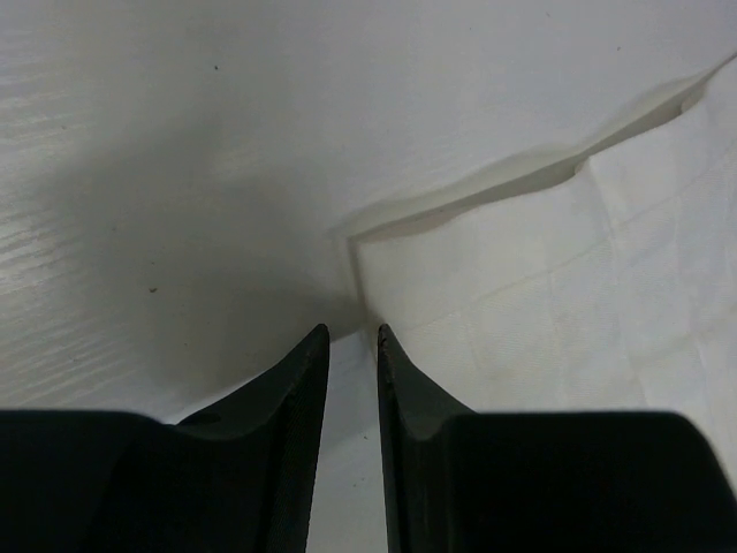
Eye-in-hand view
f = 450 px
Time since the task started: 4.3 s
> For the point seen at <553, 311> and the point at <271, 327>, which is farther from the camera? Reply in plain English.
The point seen at <553, 311>, I'd say.
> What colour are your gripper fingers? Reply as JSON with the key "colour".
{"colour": "black"}
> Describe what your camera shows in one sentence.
My two dark gripper fingers are at the corner of a folded white cloth-like item lying on a white surface with a few small dark specks.
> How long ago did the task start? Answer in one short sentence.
The task started 4.3 s ago.
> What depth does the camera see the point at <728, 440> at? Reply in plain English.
I'd say 291 mm.
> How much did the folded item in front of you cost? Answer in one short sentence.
I can't tell its price from a photo.
